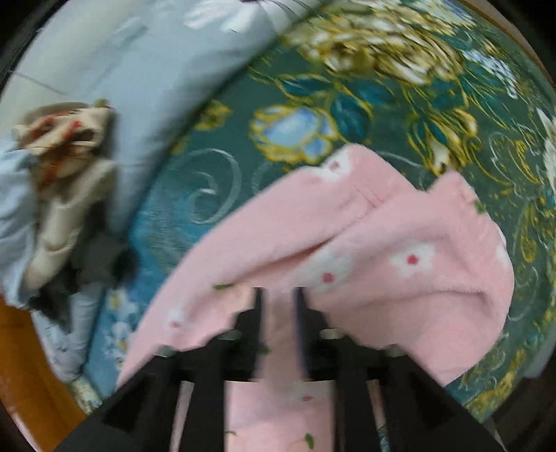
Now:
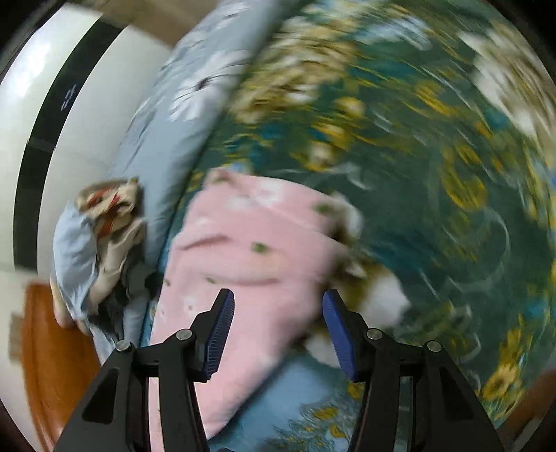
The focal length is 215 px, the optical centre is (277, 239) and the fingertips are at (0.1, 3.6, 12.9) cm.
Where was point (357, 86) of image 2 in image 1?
[469, 102]
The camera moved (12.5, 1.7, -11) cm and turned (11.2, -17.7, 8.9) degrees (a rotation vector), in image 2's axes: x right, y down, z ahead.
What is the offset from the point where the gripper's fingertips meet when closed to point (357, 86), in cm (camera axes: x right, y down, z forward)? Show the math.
In image 1: (469, 102)
Lens distortion: too large to triangulate
Depth ≈ 19.4 cm
Right of the camera ≈ 9.5 cm
Down from the camera ≈ -18.2 cm
From the fingertips = (right, down, depth) - fingertips = (9.5, -18.2, 19.4) - (0.1, 3.6, 12.9) = (9.4, -21.8, 6.5) cm
Would the fingertips close on that exact spot? no
